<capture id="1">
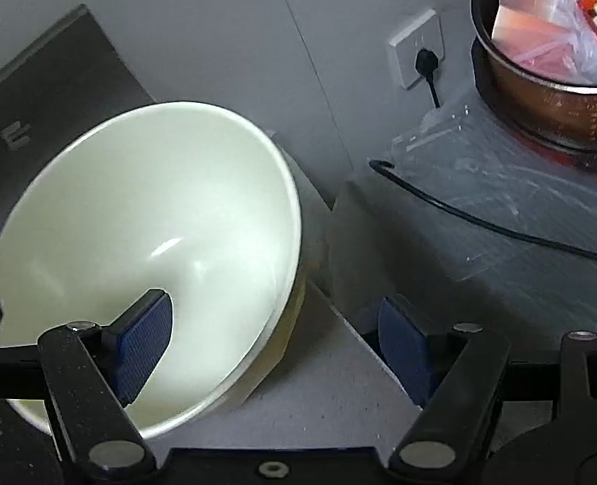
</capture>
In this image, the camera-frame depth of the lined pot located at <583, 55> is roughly 39.2 centimetres.
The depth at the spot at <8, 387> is 8.1 centimetres.
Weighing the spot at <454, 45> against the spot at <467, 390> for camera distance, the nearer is the spot at <467, 390>.
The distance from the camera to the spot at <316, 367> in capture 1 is 23.3 centimetres.
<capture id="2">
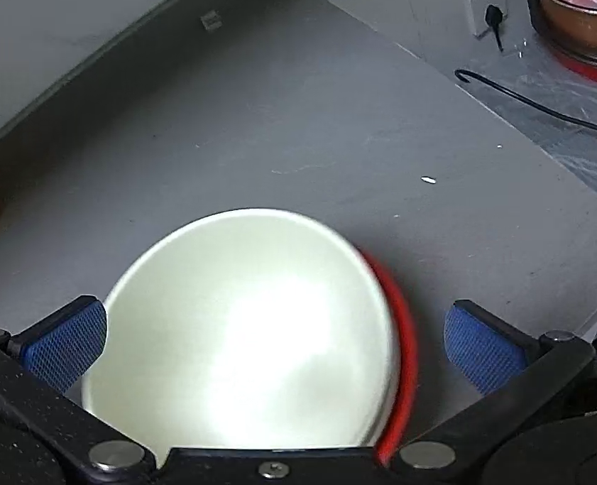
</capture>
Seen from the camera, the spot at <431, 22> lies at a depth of 72.3 centimetres.
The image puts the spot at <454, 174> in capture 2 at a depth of 34.2 centimetres.
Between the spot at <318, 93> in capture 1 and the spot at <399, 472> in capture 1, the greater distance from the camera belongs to the spot at <318, 93> in capture 1.
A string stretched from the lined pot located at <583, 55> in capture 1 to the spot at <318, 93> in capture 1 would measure 29.6 centimetres.
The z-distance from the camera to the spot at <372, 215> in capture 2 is 35.1 centimetres.
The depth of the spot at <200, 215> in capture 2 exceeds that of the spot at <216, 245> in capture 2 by 14.7 centimetres.
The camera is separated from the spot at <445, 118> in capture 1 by 54.5 centimetres.
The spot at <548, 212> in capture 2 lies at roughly 30.3 centimetres from the camera.
